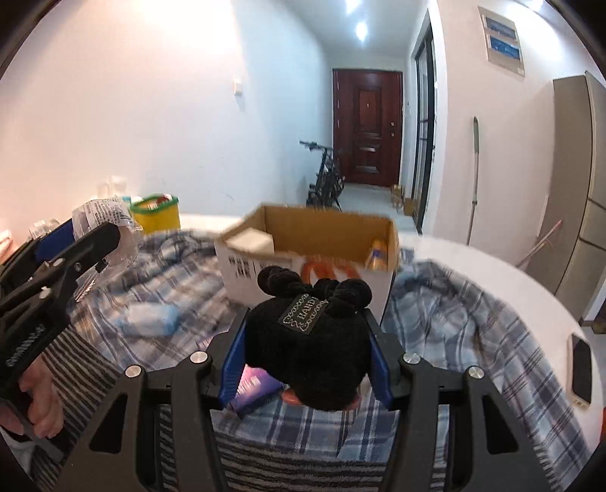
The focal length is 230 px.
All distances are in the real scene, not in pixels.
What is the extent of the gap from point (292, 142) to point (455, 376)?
233.6cm

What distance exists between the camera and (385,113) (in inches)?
131.39

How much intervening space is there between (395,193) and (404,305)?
3242mm

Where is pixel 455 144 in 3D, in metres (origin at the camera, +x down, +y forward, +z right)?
(-0.634, 1.113, 0.939)

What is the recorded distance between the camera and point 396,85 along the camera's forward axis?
302.3 cm

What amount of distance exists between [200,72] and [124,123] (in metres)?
0.516

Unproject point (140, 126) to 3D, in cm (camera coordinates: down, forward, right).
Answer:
(-46.2, 63.7, -61.5)

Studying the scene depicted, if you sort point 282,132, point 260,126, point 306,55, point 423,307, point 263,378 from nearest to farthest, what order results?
point 263,378 → point 423,307 → point 260,126 → point 282,132 → point 306,55

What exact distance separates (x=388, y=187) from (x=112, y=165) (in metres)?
4.028

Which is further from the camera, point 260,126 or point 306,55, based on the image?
point 306,55

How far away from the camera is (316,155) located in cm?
298.4

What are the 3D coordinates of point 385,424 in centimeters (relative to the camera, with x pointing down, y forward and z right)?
(14.4, 13.9, 6.7)

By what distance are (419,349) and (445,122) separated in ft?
4.907

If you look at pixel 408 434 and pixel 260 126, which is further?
pixel 260 126

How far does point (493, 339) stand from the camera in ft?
0.654

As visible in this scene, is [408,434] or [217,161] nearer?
[408,434]

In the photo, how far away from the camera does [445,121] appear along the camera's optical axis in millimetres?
1123

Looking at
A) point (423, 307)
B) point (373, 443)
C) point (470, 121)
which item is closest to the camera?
point (373, 443)

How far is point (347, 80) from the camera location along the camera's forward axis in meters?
3.249

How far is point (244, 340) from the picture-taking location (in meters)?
0.094

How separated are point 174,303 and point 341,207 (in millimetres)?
2825

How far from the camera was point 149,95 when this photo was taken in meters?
0.627

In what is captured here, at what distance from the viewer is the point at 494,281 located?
0.331 meters
